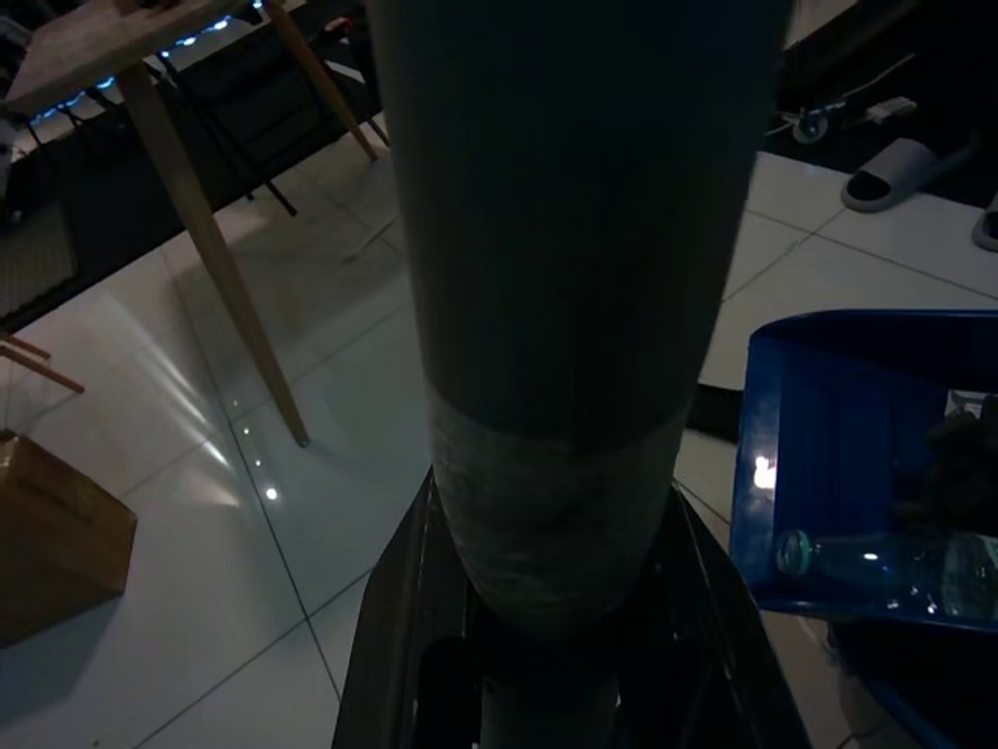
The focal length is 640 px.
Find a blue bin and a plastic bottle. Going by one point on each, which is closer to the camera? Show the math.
Blue bin: at (847, 389), depth ≈ 55.5 cm
Plastic bottle: at (937, 576), depth ≈ 42.3 cm
Depths: 42.3 < 55.5
Closer: plastic bottle
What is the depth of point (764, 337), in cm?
57.5
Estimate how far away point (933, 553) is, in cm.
43.3
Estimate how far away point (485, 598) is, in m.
0.067
